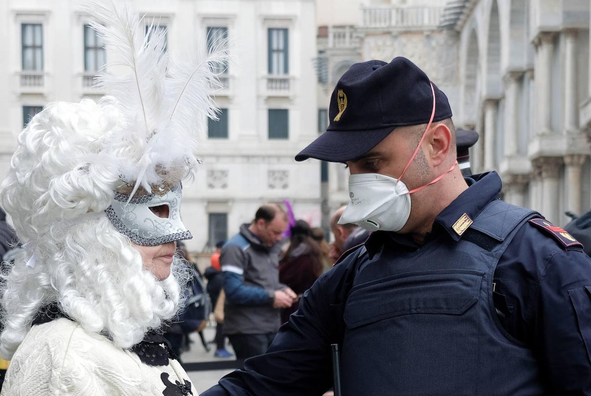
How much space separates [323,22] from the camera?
39.1 meters

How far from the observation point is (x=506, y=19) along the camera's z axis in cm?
1717

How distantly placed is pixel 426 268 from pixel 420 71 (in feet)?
2.06

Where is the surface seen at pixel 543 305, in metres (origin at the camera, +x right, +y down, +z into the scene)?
(0.68, 0.29, 2.25)

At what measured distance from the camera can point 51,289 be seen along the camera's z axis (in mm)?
2643

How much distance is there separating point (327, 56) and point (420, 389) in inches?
1230

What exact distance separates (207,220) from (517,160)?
60.8 feet

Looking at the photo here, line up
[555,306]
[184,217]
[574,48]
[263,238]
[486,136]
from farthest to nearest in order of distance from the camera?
[184,217] → [486,136] → [574,48] → [263,238] → [555,306]

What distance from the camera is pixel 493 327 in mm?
2301

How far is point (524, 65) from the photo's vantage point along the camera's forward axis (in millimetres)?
16781

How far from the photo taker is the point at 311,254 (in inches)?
316

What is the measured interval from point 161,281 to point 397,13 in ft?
77.2

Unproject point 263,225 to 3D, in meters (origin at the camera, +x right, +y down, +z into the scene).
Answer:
(-0.29, 0.25, 7.45)

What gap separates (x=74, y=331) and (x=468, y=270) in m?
1.19

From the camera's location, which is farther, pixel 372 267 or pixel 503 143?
pixel 503 143

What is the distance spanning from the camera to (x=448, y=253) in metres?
2.46

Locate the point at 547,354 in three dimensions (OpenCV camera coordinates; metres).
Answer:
(0.69, 0.43, 2.24)

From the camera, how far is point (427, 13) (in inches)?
999

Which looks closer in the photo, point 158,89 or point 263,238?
point 158,89

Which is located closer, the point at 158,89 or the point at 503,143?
the point at 158,89

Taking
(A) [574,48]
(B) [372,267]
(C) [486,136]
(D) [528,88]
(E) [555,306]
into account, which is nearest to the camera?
(E) [555,306]

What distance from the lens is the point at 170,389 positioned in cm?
268

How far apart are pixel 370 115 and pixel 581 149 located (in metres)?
11.9
